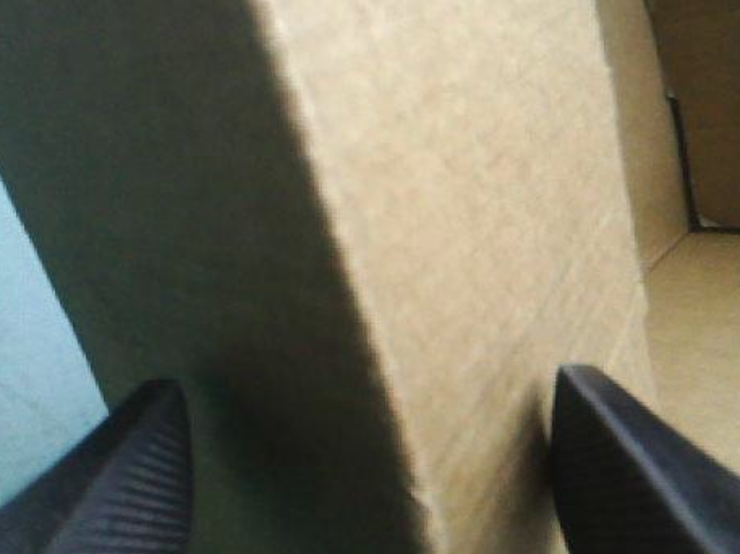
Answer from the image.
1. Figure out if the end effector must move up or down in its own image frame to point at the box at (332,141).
Up.
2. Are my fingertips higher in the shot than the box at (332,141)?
No.
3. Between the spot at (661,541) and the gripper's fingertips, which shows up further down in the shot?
The spot at (661,541).
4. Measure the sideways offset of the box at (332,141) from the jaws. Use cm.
Left: 0.5 centimeters.
